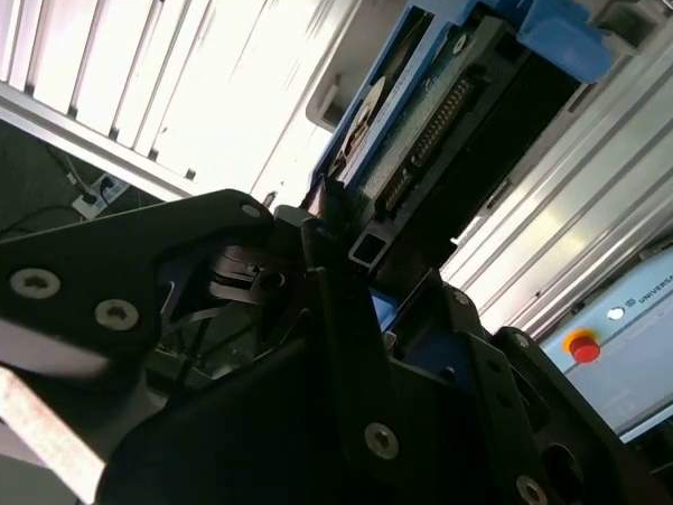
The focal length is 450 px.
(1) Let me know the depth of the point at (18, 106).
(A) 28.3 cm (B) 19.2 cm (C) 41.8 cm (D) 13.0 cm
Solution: (C) 41.8 cm
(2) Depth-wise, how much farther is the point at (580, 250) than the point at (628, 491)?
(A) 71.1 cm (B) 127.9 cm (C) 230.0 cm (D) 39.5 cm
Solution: (D) 39.5 cm
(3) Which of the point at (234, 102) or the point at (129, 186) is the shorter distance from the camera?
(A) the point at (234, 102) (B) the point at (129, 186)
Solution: (A) the point at (234, 102)
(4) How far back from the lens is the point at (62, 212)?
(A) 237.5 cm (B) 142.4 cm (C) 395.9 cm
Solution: (B) 142.4 cm
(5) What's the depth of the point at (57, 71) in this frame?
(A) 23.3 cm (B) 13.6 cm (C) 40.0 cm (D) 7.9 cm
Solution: (C) 40.0 cm
